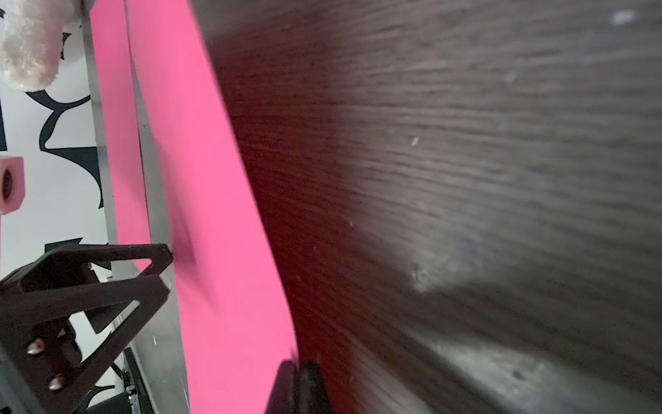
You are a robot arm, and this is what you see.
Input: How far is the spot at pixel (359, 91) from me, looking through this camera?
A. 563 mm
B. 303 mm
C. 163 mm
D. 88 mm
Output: D. 88 mm
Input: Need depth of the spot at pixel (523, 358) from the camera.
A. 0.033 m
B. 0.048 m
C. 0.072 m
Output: C. 0.072 m
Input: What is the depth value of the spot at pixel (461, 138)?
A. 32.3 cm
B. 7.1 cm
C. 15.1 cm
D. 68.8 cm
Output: B. 7.1 cm
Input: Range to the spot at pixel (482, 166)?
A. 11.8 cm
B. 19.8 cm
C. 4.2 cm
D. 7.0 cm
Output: D. 7.0 cm
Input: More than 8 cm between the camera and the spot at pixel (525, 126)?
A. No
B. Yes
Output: A. No
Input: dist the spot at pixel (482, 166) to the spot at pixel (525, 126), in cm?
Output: 1.0 cm
